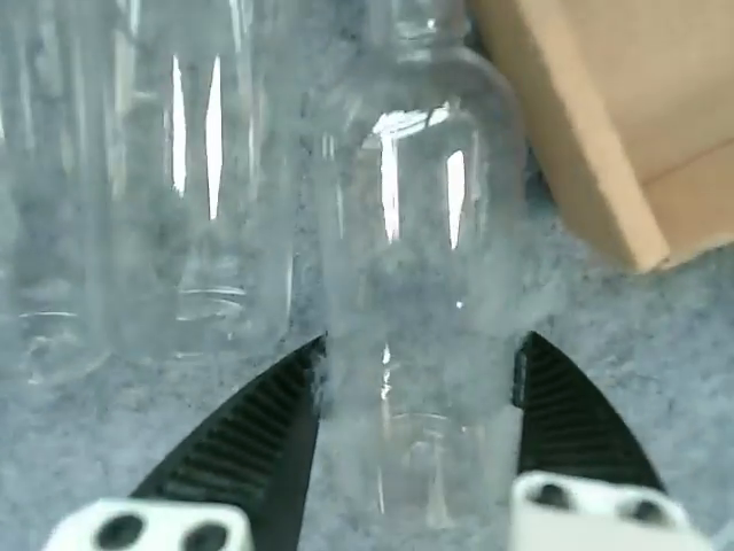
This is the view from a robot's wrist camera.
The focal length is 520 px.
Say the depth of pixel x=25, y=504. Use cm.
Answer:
About 16.2 cm
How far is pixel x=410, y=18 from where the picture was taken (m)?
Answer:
About 0.108 m
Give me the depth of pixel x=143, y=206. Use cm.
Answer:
About 12.7 cm
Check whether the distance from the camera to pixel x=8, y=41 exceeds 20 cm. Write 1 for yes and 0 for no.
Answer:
0
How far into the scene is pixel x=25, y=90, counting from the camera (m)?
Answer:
About 0.119 m
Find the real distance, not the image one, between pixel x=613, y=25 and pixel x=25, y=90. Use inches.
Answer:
About 5.1 in
